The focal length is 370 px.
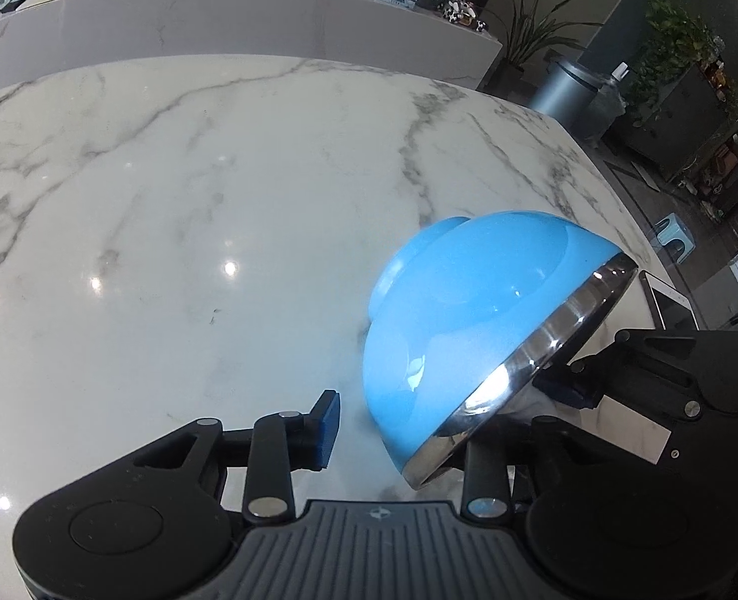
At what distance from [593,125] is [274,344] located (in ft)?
7.017

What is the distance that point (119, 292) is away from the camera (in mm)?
165

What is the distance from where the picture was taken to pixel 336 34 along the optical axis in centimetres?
107.6

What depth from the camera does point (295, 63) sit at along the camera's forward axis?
345 millimetres

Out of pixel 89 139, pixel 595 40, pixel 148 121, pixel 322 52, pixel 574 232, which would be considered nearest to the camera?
pixel 574 232

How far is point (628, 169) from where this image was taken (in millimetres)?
1970

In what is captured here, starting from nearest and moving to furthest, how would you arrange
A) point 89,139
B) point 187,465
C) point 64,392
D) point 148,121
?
1. point 187,465
2. point 64,392
3. point 89,139
4. point 148,121

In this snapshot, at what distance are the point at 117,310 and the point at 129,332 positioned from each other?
15mm

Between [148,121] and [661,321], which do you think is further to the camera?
[661,321]

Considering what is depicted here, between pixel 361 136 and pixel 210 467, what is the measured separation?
29.2cm

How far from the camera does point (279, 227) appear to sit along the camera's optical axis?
0.221 metres

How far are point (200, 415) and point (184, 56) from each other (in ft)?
1.186

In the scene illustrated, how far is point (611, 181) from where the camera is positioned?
64.42 inches

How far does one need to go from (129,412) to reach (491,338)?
0.505ft

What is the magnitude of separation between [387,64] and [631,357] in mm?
1436

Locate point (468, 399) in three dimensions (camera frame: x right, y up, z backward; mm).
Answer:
(24, -25, -88)

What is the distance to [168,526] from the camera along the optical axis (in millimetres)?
49

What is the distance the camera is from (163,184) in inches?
8.22

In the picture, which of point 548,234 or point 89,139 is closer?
point 548,234

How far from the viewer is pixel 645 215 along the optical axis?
5.377 ft

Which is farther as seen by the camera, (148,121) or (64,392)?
(148,121)

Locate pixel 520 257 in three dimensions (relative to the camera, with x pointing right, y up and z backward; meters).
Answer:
(0.043, 0.012, -0.099)

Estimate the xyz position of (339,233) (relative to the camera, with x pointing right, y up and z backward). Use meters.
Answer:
(-0.018, 0.042, -0.234)
